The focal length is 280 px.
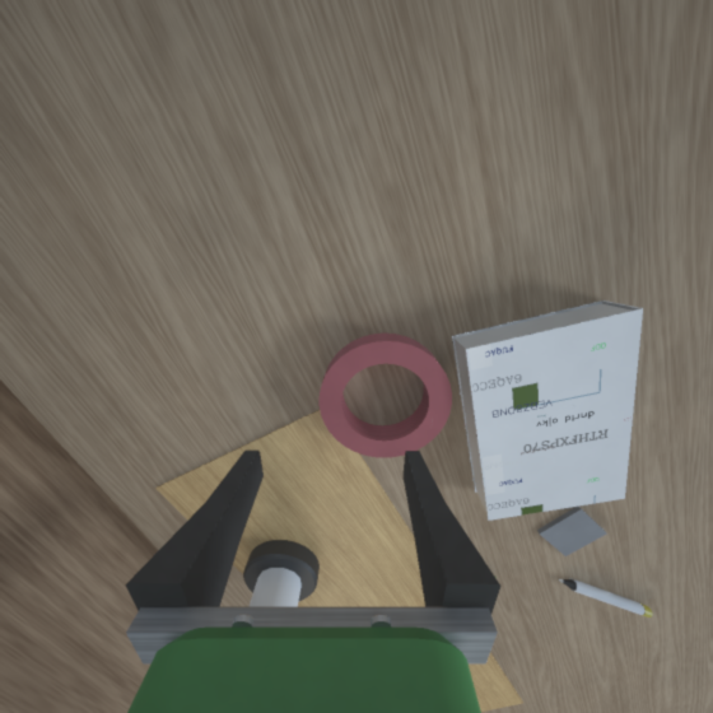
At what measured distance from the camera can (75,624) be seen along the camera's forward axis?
14.77 inches

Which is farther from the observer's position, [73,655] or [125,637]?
[125,637]

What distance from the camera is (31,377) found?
0.267m

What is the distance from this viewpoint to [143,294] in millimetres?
237

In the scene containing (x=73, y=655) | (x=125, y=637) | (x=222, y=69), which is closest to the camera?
(x=222, y=69)

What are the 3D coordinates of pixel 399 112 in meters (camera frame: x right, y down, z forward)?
(0.029, -0.166, 0.189)

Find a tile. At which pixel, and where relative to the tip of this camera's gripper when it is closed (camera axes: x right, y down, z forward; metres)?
(572, 531), offset (0.257, 0.148, 0.182)

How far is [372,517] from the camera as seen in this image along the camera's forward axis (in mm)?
318

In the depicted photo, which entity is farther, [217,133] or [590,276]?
[590,276]

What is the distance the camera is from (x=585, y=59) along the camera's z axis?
0.581ft

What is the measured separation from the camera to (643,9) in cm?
16.8

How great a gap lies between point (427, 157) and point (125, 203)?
230 mm

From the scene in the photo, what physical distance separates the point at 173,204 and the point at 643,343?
40.5 cm

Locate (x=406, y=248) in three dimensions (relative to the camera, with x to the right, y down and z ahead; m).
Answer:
(0.040, -0.085, 0.219)

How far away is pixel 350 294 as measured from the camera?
0.232m

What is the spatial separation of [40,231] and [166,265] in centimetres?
9.9

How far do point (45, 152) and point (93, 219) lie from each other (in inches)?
1.93

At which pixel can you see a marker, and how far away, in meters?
[607,597], 0.345 meters

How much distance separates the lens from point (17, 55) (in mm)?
183

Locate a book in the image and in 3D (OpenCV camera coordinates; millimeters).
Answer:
(550, 408), at (158, 42, 226)
